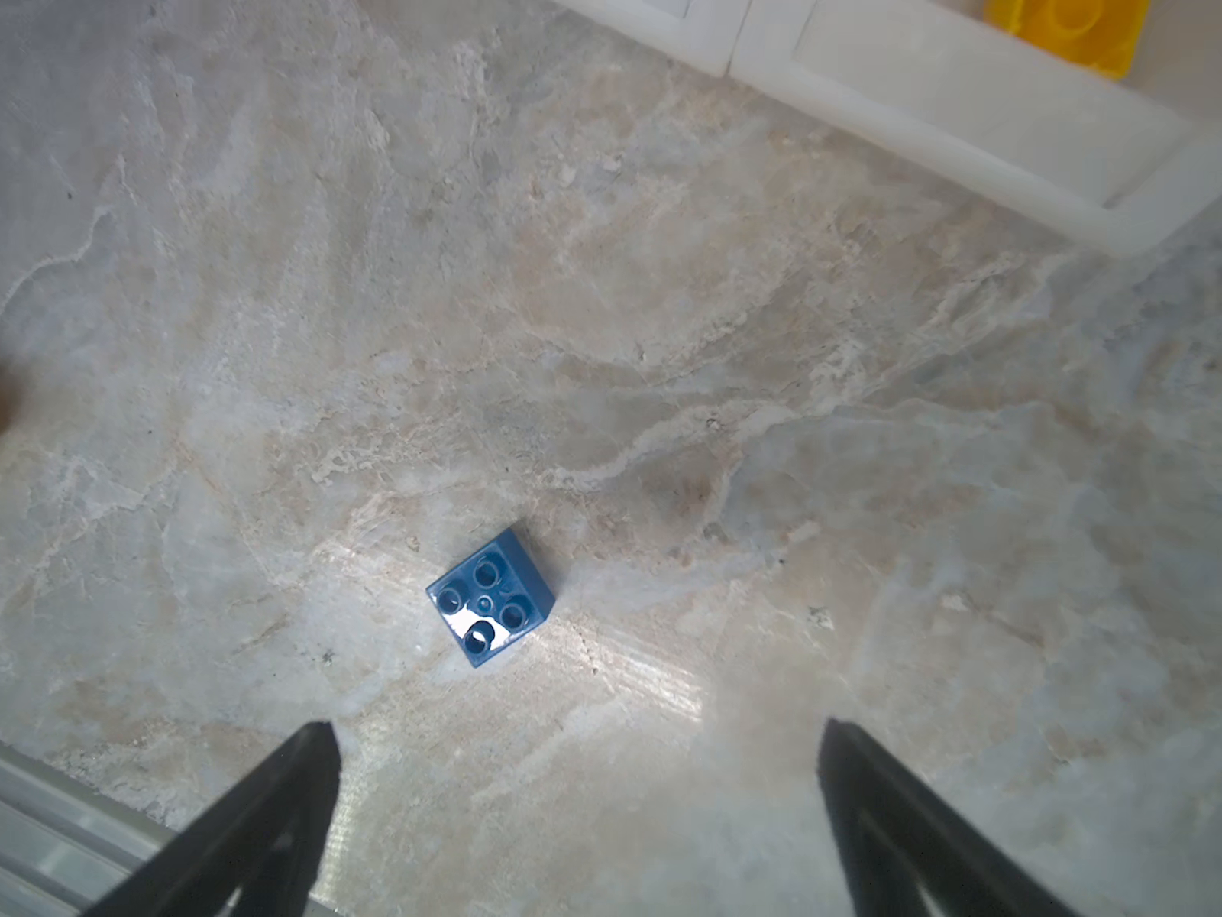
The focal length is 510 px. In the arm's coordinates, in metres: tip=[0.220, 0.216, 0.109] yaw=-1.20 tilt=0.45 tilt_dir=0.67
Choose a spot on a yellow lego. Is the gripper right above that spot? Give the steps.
Yellow lego: at (1088, 33)
Spot straight below the gripper: (613, 593)
Error right in the picture ≈ 0.130 m
Error up in the picture ≈ 0.155 m
Picture right, in the arm's axes = (cos(yaw), sin(yaw)) = (cos(-1.20), sin(-1.20)) = (0.362, -0.932)
Picture up, in the arm's axes = (-sin(yaw), cos(yaw)) = (0.932, 0.362)
Move = error right × picture right + error up × picture up = 0.130 × (0.362, -0.932) + 0.155 × (0.932, 0.362) = (0.192, -0.065) m
Goal = tip + move = (0.220, 0.216) + (0.192, -0.065) = (0.412, 0.151) m
Length of the move = √(0.192² + (-0.065)²) = 0.203 m
Lined up (within 0.02 m)? 0.203 ≥ 0.02, so no
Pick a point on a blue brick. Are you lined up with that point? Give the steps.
Blue brick: at (493, 600)
Spot straight below the gripper: (613, 593)
Error right in the picture ≈ -0.040 m
Error up in the picture ≈ 0.002 m
Picture right, in the arm's axes = (cos(yaw), sin(yaw)) = (cos(-1.20), sin(-1.20)) = (0.362, -0.932)
Picture up, in the arm's axes = (-sin(yaw), cos(yaw)) = (0.932, 0.362)
Move = error right × picture right + error up × picture up = -0.040 × (0.362, -0.932) + 0.002 × (0.932, 0.362) = (-0.013, 0.038) m
Goal = tip + move = (0.220, 0.216) + (-0.013, 0.038) = (0.207, 0.254) m
Length of the move = √((-0.013)² + 0.038²) = 0.040 m
Lined up (within 0.02 m)? 0.040 ≥ 0.02, so no
